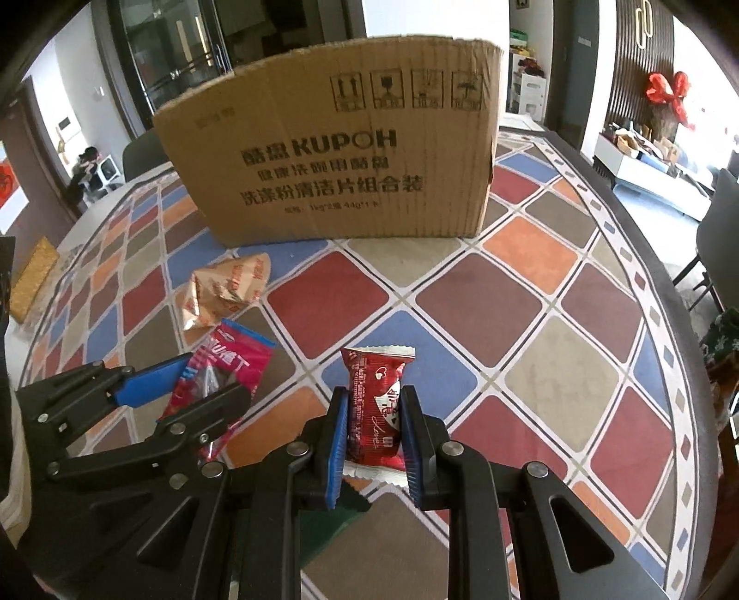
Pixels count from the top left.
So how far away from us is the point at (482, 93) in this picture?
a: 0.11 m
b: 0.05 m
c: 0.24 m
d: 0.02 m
a: 0.11 m

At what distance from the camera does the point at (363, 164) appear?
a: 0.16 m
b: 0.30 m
a: 0.16 m

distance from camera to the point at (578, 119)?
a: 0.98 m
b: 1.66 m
b: 1.66 m

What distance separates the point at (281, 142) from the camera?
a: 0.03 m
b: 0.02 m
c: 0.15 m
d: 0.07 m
c: 0.15 m

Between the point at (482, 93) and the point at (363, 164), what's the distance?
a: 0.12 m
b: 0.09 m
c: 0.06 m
b: 0.09 m

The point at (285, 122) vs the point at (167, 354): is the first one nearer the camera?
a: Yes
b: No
a: Yes

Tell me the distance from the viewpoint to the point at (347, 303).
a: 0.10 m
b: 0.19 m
b: 0.19 m

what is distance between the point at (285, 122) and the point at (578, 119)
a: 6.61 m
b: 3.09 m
b: 3.09 m

